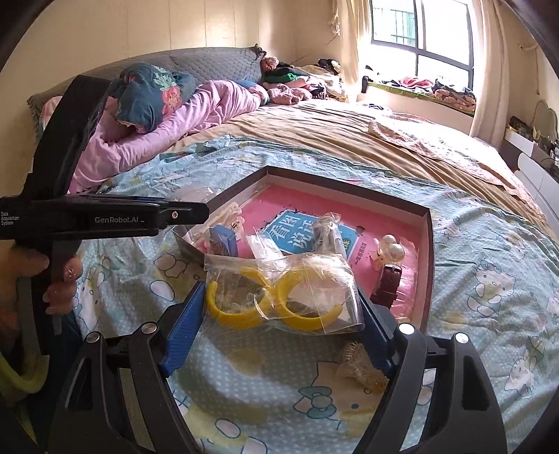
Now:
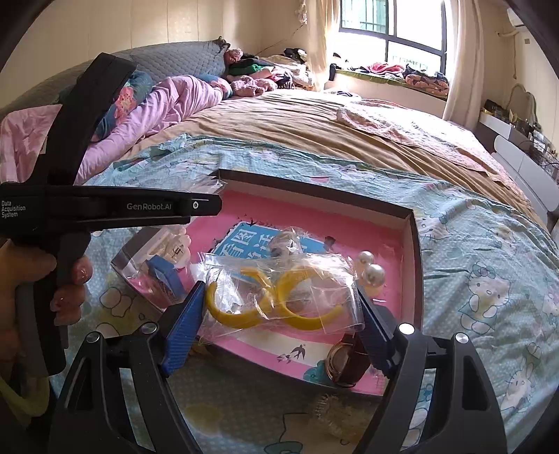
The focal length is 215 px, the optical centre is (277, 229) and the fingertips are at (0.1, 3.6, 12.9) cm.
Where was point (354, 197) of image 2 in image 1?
[382, 196]
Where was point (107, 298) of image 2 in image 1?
[161, 262]
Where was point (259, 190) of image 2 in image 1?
[301, 186]
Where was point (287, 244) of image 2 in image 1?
[328, 224]
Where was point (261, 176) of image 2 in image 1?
[304, 174]
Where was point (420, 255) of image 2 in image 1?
[433, 247]
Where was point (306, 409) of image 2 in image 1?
[335, 358]
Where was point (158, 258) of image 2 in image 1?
[221, 227]
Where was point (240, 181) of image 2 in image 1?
[286, 177]
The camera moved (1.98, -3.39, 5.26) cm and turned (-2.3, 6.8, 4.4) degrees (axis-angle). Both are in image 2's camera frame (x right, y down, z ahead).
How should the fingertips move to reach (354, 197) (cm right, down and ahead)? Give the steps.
In image 1: (382, 196)
Lens distortion: too large to triangulate
Estimated depth ≈ 26.9 cm
Right of the camera ≈ 10.1 cm
Down from the camera ≈ -4.2 cm
Offset = (right, down, depth) - fingertips = (10.1, -4.2, 26.9) - (0.1, 3.6, 12.9) = (10.0, -7.8, 14.0) cm
Between the fingers? no
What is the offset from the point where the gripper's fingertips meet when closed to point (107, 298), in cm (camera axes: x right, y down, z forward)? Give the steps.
In image 1: (161, 262)
Lens distortion: too large to triangulate
Estimated depth ≈ 18.5 cm
Right of the camera ≈ -20.2 cm
Down from the camera ≈ 8.2 cm
Offset = (right, down, depth) - fingertips = (-20.2, 8.2, 18.5) - (0.1, 3.6, 12.9) = (-20.3, 4.6, 5.6) cm
Between the fingers? no
